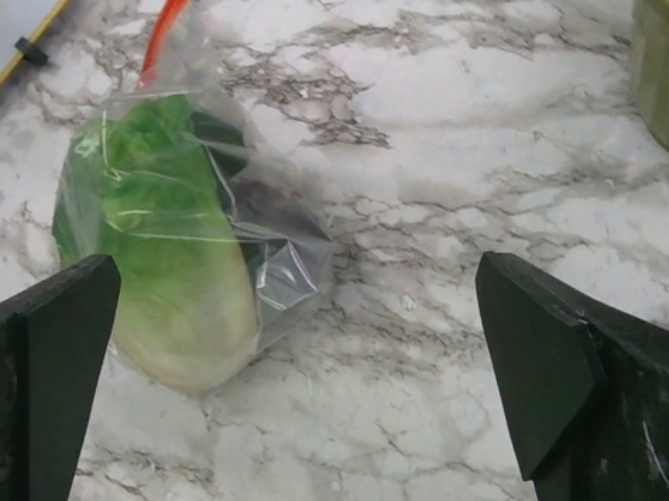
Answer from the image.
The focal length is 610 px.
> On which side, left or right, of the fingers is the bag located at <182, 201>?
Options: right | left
left
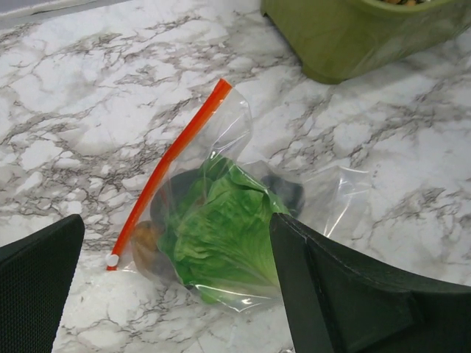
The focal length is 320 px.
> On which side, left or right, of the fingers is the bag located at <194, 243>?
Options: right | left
right
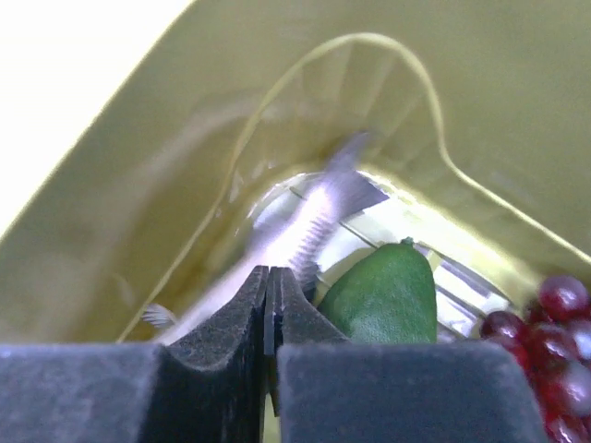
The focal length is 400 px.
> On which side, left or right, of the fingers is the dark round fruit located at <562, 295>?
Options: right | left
right
